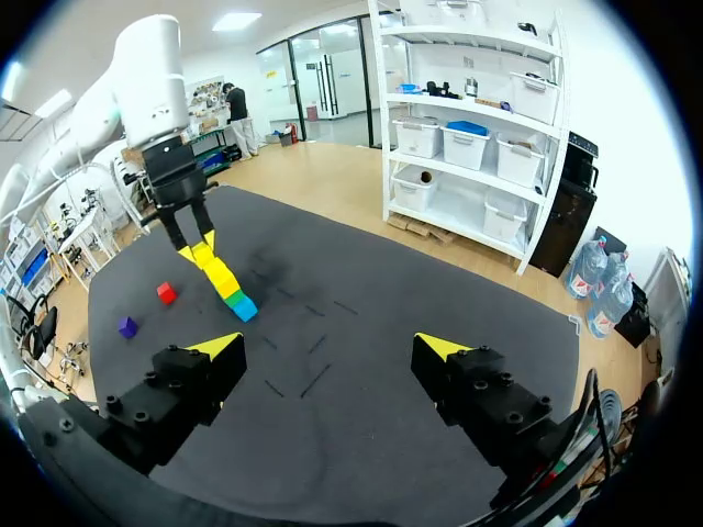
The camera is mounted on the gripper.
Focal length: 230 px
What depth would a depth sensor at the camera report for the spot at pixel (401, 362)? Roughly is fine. 27 cm
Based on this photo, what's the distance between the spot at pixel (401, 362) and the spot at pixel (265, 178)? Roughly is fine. 302 cm
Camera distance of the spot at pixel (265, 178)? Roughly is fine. 286 cm
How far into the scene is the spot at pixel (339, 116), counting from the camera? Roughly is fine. 340 cm
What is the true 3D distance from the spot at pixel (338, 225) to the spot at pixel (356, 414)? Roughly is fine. 39 cm
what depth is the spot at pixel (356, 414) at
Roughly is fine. 23 cm
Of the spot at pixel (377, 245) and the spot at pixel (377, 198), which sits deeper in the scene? the spot at pixel (377, 198)
